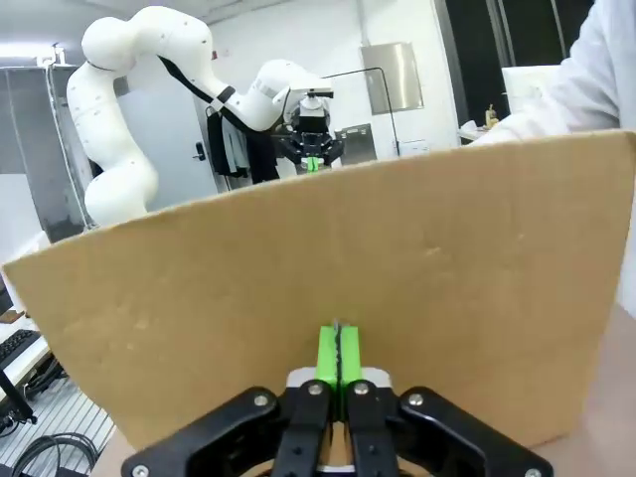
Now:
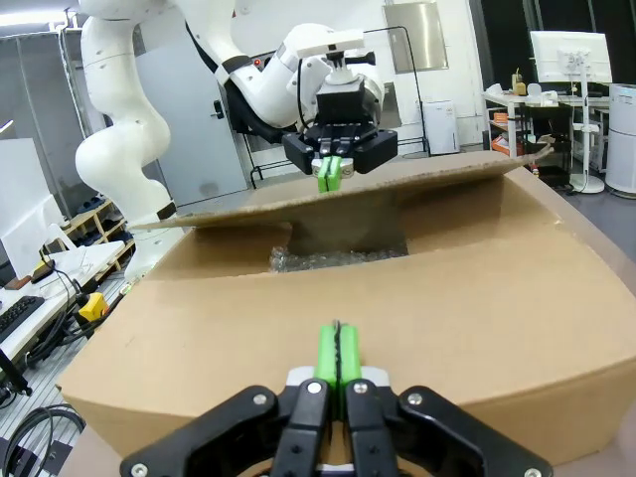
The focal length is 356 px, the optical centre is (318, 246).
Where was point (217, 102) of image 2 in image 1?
[199, 144]
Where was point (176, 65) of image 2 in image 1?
[159, 105]
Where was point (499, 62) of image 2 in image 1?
[473, 99]
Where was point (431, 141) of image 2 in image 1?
hidden
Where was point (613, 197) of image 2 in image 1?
hidden
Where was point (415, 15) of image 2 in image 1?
[391, 56]
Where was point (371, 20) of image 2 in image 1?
[348, 62]
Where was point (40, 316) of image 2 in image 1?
[37, 349]
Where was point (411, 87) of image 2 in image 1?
[388, 128]
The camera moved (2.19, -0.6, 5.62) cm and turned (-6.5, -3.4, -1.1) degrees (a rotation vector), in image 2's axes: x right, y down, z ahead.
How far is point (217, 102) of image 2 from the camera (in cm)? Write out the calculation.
Same point in image 1: (199, 144)
Lens distortion: too large to triangulate
Estimated depth: about 359.6 cm
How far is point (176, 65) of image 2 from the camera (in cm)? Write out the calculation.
Same point in image 1: (159, 105)
Lens distortion: too large to triangulate
Estimated depth: about 340.2 cm
